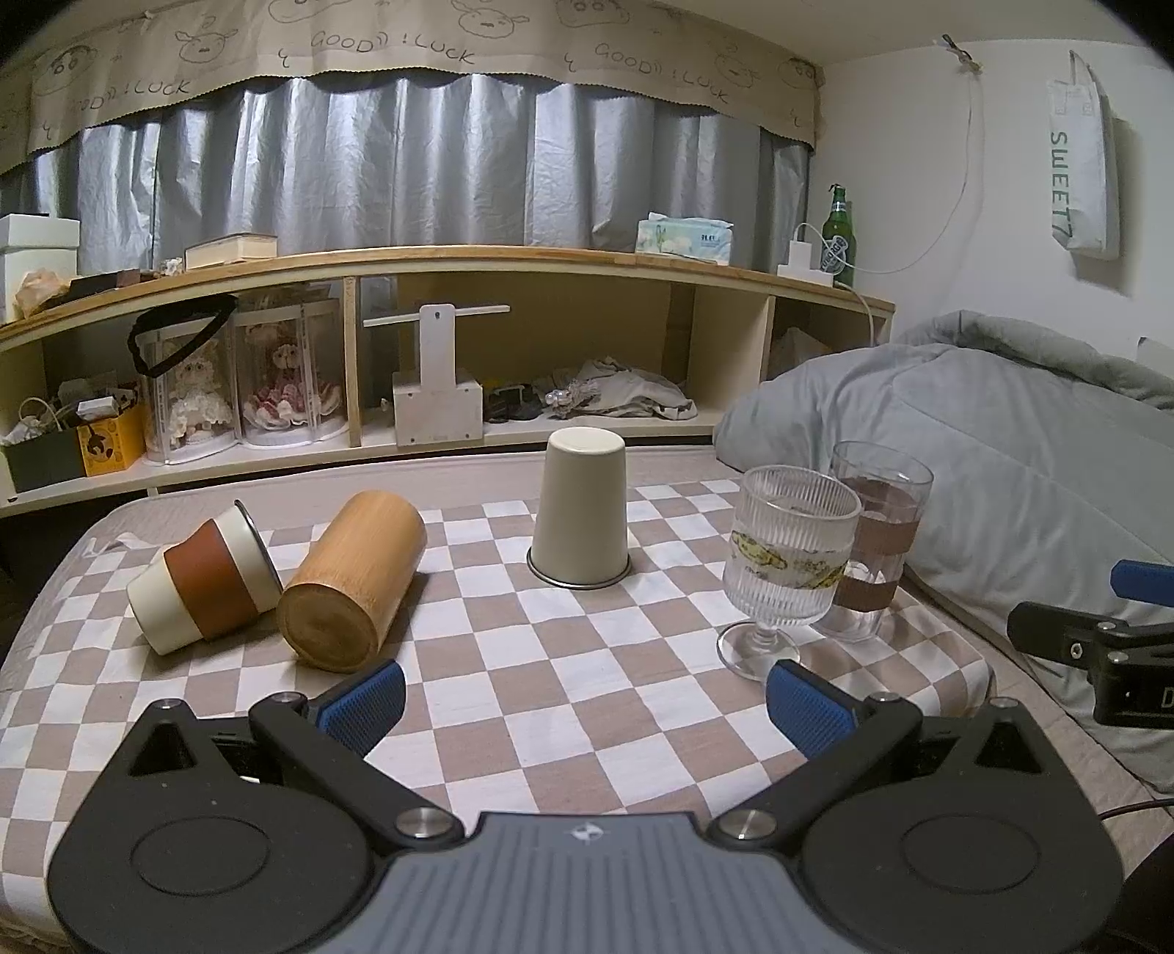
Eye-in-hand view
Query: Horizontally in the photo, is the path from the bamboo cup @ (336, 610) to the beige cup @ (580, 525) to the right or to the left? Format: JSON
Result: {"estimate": "right"}
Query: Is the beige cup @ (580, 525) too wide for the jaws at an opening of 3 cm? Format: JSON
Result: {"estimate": true}
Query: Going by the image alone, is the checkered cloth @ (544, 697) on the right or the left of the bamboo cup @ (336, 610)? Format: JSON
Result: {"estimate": "right"}
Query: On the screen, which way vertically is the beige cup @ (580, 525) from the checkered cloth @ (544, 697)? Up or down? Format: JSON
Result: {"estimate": "up"}
